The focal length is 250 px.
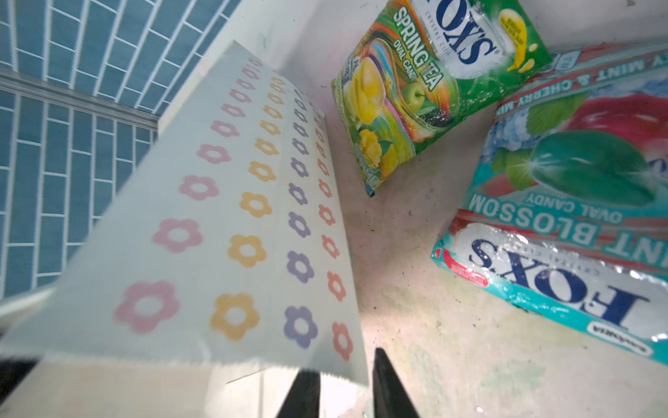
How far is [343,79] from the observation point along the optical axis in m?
0.23

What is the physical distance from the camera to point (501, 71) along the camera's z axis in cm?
15.2

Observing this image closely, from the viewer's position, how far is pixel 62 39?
1.715ft

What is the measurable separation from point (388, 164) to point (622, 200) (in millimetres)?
134

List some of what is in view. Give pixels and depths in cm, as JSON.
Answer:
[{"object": "teal packet", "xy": [573, 219], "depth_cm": 11.8}]

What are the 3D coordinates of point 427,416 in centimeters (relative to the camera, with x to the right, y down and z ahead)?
(7.7, 16.1, 19.4)

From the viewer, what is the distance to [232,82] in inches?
6.91

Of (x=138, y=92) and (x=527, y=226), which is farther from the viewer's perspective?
(x=138, y=92)

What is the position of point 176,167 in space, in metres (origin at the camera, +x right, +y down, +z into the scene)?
(-0.064, -0.015, 0.103)

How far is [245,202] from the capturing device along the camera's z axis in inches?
4.25

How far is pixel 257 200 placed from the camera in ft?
0.37

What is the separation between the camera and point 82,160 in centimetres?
64.9

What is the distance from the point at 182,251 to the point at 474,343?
198 mm

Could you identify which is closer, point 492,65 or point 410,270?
point 492,65

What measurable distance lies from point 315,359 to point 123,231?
7.4 centimetres

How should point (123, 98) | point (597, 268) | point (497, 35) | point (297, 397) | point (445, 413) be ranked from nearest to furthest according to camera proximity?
point (297, 397) → point (597, 268) → point (497, 35) → point (445, 413) → point (123, 98)

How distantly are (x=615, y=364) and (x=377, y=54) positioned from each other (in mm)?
245

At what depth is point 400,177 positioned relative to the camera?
227 mm
